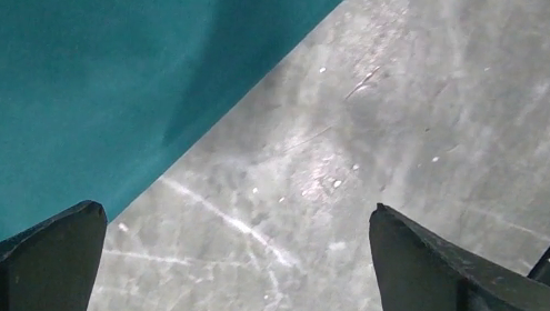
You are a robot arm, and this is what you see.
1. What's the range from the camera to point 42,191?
0.202 m
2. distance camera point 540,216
0.235 m
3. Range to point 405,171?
0.217 m
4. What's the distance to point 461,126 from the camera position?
0.210 m
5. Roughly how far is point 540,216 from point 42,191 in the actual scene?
0.231 m
